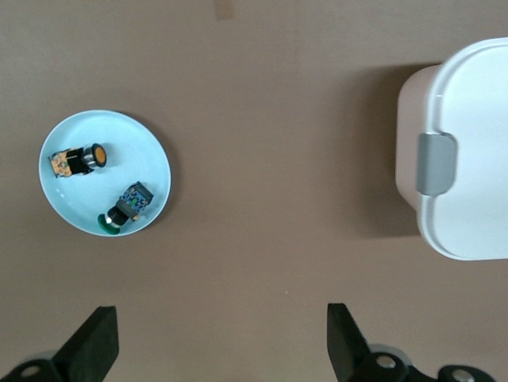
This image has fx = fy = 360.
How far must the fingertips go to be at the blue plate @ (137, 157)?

I'd put it at 0.389 metres.

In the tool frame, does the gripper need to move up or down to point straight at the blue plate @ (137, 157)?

You'd move up.

